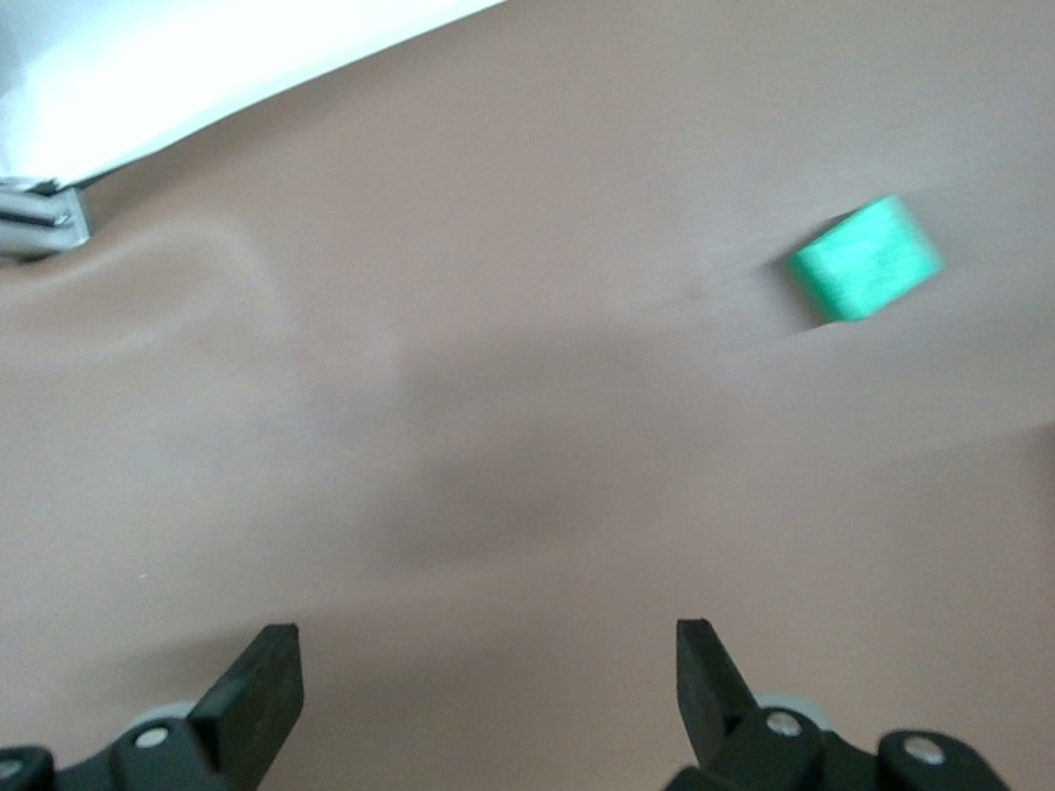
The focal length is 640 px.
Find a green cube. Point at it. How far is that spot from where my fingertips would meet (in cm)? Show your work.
Where the fingertips would meet: at (489, 630), depth ≈ 16.4 cm
Green cube: at (877, 254), depth ≈ 33.7 cm
Forward = object depth - fingertip depth = 33.7 - 16.4 = 17.3 cm
Right of the fingertips ≈ 19.5 cm
Down from the fingertips ≈ -13.6 cm
Total distance = √(forward² + right² + down²) = √(17.3² + 19.5² + (-13.6)²) = 29.4 cm
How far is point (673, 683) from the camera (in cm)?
43.8
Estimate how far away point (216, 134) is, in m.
0.444
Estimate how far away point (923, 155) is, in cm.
37.2
